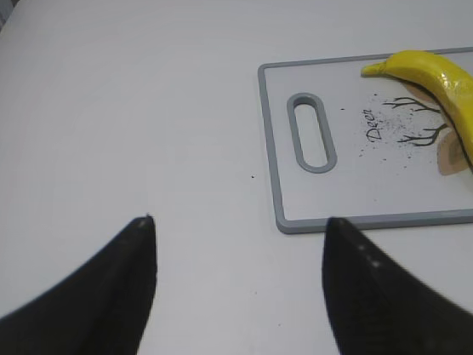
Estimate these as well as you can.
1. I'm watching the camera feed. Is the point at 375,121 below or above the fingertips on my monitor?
above
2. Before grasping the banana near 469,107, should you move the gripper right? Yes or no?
yes
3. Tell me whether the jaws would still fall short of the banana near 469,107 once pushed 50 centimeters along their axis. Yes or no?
no
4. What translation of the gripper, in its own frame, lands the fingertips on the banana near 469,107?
22.5 centimeters right; 4.2 centimeters down; 29.2 centimeters forward
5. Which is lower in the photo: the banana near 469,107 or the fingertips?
the fingertips
